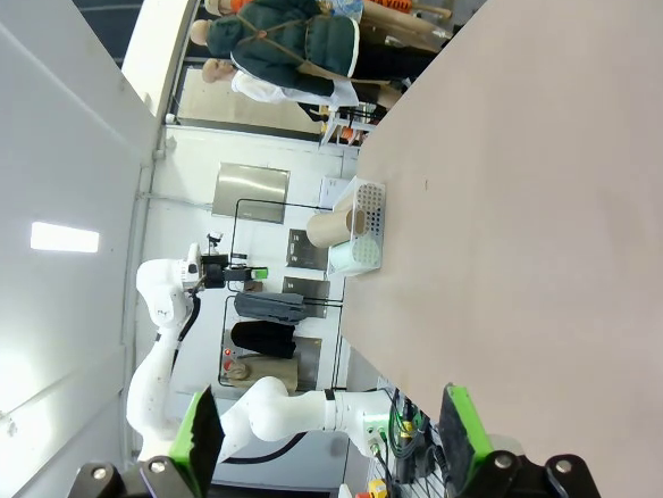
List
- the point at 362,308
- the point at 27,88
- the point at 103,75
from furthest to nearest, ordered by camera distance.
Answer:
the point at 103,75 > the point at 27,88 > the point at 362,308

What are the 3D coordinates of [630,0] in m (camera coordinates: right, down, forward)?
(0.251, -0.213, 0.232)

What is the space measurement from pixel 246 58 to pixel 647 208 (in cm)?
200.3

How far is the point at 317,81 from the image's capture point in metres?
2.098

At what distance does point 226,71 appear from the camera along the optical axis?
229.2 centimetres

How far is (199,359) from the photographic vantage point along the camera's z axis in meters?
4.069

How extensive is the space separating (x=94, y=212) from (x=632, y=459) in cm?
346.0

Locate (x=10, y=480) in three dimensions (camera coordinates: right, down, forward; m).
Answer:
(-1.960, 1.377, 1.651)

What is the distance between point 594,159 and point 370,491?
0.959 m

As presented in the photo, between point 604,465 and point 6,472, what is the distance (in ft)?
9.172

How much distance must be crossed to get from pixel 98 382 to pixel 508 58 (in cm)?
382.1

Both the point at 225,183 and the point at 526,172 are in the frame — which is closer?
the point at 526,172

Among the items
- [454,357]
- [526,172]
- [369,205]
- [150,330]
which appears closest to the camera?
[526,172]

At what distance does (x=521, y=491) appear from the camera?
0.081 m

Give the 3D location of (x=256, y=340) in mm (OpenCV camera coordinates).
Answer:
(-768, 926, 4068)

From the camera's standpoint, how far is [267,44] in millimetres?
1870

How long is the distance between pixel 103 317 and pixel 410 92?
3451mm

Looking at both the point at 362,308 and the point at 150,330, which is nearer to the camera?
the point at 362,308

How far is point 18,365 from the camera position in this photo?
1914 millimetres

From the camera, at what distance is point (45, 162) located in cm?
206.0

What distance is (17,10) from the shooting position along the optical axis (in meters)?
1.340

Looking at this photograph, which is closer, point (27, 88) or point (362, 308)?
point (362, 308)

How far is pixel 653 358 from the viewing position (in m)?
0.212
